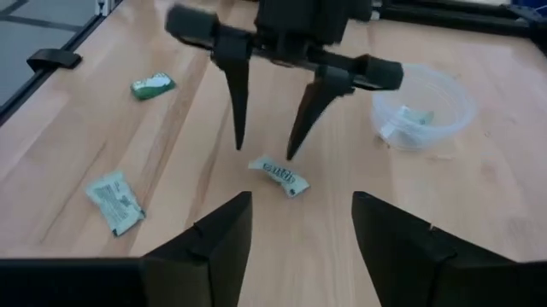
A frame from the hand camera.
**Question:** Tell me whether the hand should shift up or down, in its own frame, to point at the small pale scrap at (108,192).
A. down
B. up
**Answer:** A

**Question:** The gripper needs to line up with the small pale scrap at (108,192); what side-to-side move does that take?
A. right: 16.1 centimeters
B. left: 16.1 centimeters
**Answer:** B

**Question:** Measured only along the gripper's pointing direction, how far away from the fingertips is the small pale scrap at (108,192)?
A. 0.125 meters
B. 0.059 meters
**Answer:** A

